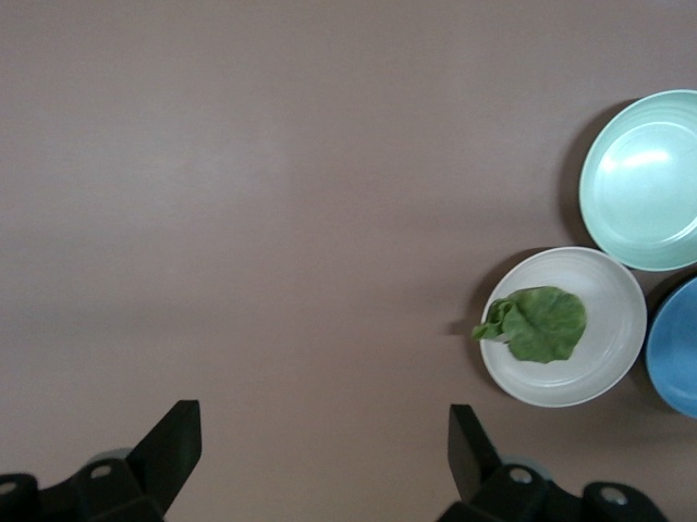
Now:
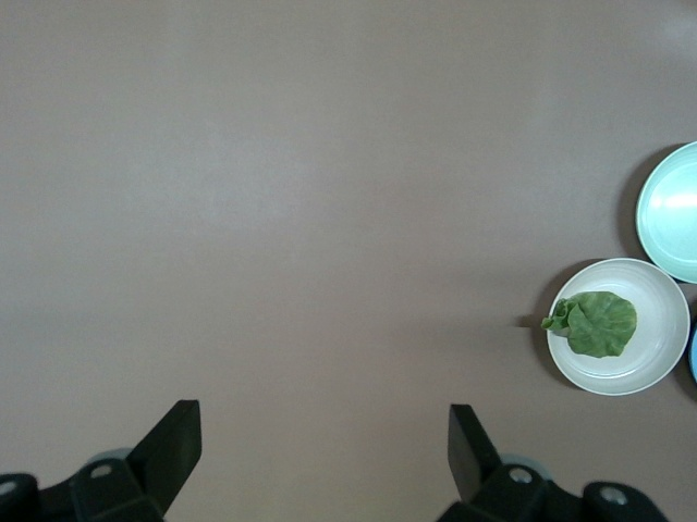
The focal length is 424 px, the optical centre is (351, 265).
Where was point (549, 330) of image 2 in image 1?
[482, 339]
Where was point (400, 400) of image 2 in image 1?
[318, 430]
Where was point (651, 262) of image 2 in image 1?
[600, 249]
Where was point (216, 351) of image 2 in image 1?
[93, 392]
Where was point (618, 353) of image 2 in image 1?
[566, 357]
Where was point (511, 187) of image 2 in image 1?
[427, 169]
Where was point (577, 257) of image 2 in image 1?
[512, 248]
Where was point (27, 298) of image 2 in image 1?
out of view
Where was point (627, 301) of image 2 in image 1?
[575, 296]
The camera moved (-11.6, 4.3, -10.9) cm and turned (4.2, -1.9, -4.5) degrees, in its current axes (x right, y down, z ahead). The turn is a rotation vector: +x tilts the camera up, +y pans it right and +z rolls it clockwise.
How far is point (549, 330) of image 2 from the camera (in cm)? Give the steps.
In image 1: (482, 339)
Lens distortion: small
With the camera's turn undone = (482, 339) rotated by (-4.2, 1.9, 4.5) degrees = (492, 383)
Parallax in x = 492 - 549 = -57 px
Pixels from centre = 492 - 351 = 141 px
Depth = (focal length · move right - pixels from centre · move ahead) / parallax = (424 · (-11.6) - 141 · (-10.9)) / (-57) = (-4918.4 - (-1536.9)) / (-57) = -3381.5 / (-57) = 59.3 cm
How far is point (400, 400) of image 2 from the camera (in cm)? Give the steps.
In image 1: (318, 430)
Lens distortion: small
With the camera's turn undone = (318, 430) rotated by (-4.2, 1.9, 4.5) degrees = (317, 464)
Parallax in x = 317 - 400 = -83 px
Pixels from centre = 317 - 351 = -34 px
Depth = (focal length · move right - pixels from centre · move ahead) / parallax = (424 · (-11.6) - (-34) · (-10.9)) / (-83) = (-4918.4 - 370.6) / (-83) = -5289 / (-83) = 63.7 cm
